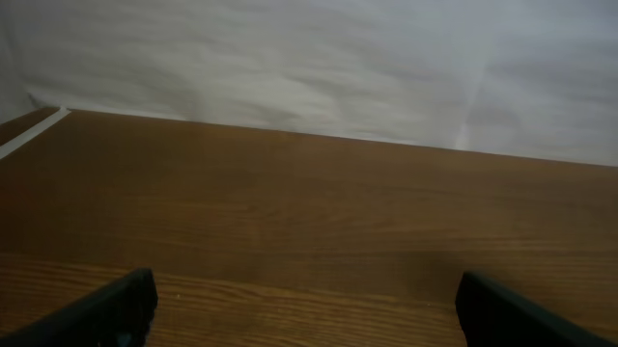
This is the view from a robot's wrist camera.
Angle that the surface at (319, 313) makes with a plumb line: 90°
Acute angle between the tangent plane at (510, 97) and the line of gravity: 0°
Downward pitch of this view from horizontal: 30°
